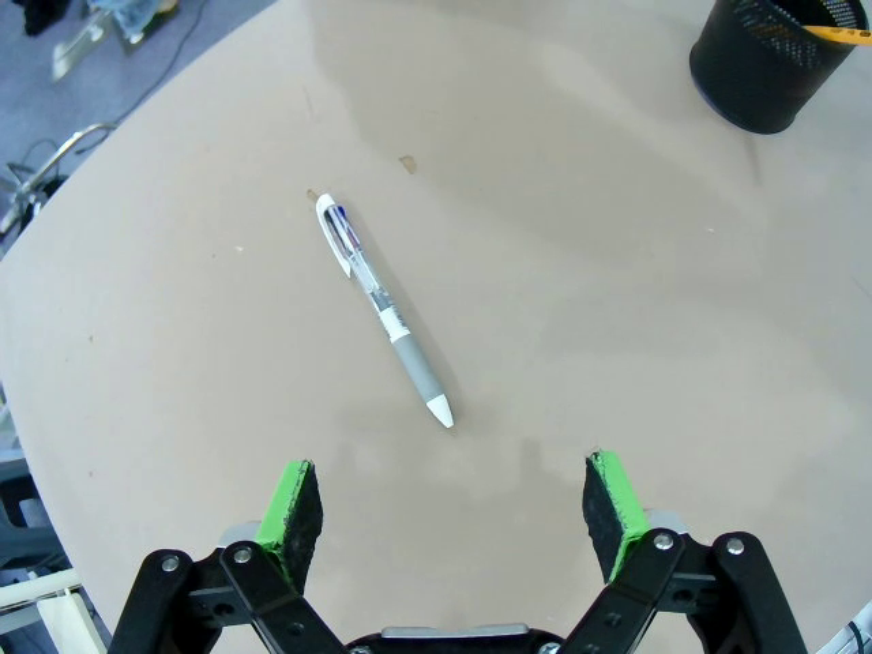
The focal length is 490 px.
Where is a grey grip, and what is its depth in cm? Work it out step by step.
Pixel: (417, 367)
Edges: (401, 338), (433, 397)
Size in pixels = sqrt((433 - 401)^2 + (397 - 338)^2) = 67 px
Physical size ≈ 3.3 cm
Distance from the camera = focal length * physical size / size in pixels = 490 * 3.3 / 67 = 24.1 cm
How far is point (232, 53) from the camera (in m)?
0.29
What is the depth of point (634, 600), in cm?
7.6
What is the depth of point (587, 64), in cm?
25.7
